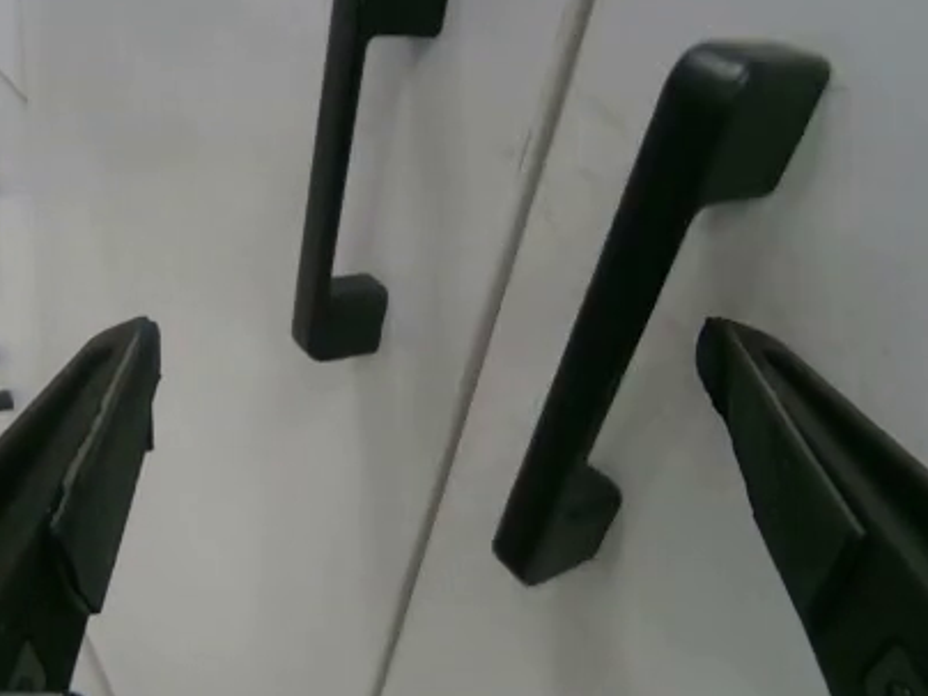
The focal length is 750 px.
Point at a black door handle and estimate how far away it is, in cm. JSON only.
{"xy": [740, 90], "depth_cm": 10.5}
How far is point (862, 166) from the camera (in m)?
0.11
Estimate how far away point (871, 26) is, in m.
0.11
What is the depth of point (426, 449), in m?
0.22
